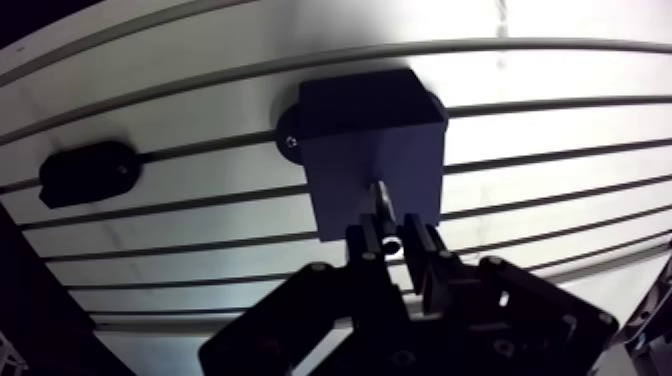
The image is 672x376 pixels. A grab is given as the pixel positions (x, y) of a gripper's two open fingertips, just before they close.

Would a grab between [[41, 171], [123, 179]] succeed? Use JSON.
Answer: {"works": false, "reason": "slips"}

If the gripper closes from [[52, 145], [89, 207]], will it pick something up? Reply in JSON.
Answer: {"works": true}

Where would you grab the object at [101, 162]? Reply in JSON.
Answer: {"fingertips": [[62, 130], [96, 214]]}

